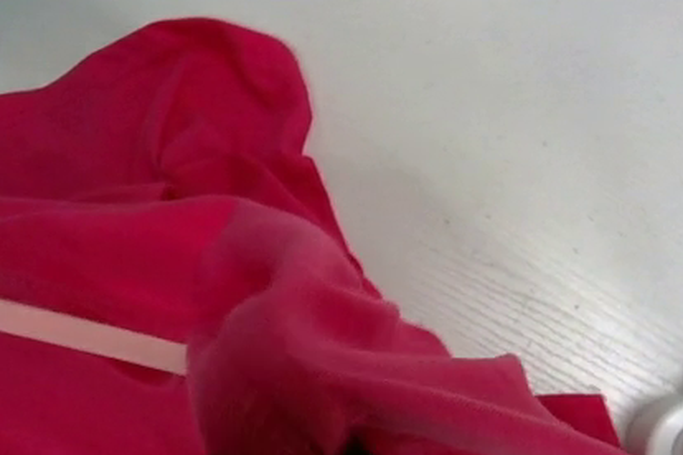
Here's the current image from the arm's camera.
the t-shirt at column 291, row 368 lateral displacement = 0.1 centimetres to the left
